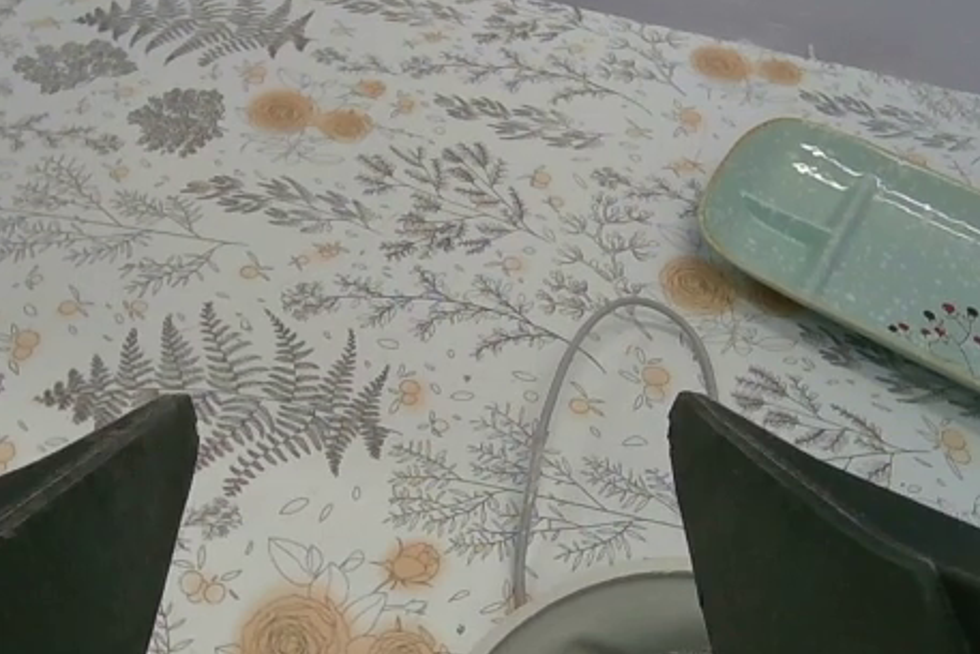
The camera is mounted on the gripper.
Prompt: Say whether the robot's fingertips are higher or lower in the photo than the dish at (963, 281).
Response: Lower.

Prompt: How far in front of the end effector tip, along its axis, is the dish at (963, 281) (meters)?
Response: Roughly 0.210 m.

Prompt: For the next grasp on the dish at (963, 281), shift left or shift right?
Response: Right.

